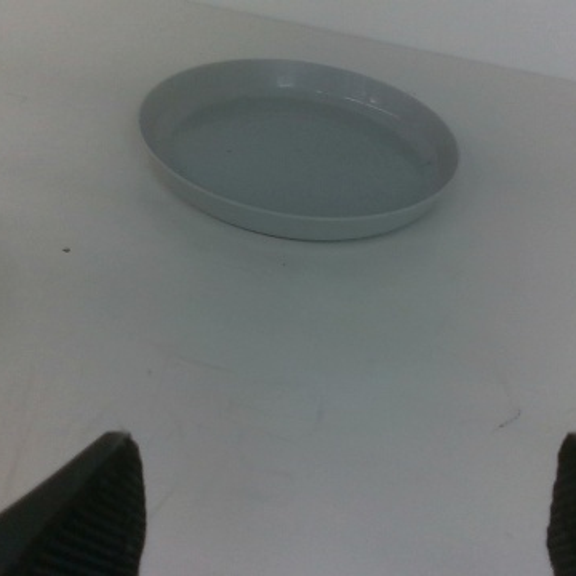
Let me know the depth of the grey bowl located at (295, 146). I need it in cm. Number only. -> 43.8
Shift needed to aim at the grey bowl located at (295, 146), excluding any forward motion? I need it in cm. Number only. Count right and up as positive. -> (-1.9, 0.4)
